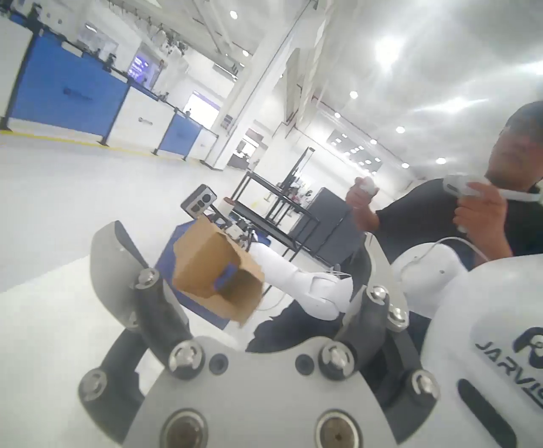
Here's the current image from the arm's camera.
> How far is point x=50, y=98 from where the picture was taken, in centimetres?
About 221.9 centimetres from the camera.
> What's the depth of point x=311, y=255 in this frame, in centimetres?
Point x=311, y=255 sits about 505.1 centimetres away.
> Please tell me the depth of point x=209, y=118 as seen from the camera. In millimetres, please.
It's about 6315 millimetres away.
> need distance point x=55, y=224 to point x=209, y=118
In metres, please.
Just about 5.900 metres.
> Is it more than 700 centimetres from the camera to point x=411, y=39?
No
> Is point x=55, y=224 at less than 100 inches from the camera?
Yes
